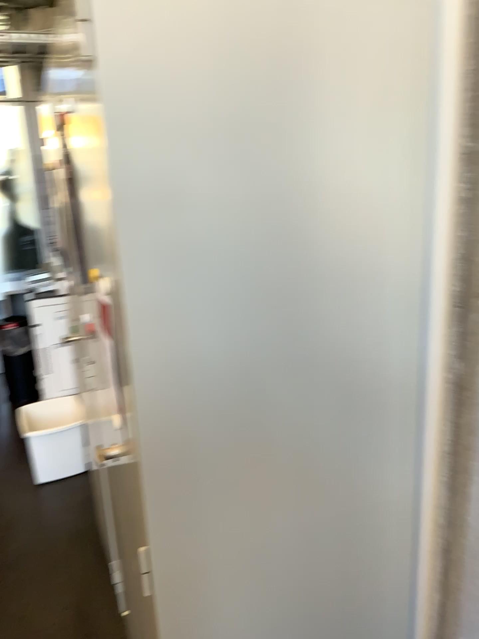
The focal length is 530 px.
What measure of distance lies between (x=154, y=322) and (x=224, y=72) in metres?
0.35

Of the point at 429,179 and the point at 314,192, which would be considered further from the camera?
the point at 429,179

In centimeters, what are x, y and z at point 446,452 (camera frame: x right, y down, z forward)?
(35, 24, 90)

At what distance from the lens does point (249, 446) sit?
843 millimetres

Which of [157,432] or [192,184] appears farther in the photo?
[157,432]

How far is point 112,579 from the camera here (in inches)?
79.3

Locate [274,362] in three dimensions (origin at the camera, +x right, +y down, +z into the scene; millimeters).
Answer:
(56, 77, 823)

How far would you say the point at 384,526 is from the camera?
100 cm

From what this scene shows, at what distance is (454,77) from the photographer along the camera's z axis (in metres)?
0.75

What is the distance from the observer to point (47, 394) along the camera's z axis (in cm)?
318

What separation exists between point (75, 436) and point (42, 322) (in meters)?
0.69

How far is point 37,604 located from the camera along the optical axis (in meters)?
2.03

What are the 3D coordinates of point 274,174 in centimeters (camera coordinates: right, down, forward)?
(5, -19, 75)

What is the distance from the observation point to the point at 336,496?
3.05 ft

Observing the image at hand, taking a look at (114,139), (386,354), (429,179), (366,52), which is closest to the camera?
(114,139)

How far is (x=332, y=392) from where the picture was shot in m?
0.87

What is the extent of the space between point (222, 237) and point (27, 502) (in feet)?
8.01

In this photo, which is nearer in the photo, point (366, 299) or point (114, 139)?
point (114, 139)

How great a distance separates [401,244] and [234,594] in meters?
0.65

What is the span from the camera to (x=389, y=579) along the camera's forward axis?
1.04 metres

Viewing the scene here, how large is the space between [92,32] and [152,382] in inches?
18.0

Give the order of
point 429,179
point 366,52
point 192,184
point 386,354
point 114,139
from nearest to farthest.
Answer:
1. point 114,139
2. point 192,184
3. point 366,52
4. point 429,179
5. point 386,354

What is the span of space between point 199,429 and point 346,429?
0.87 feet
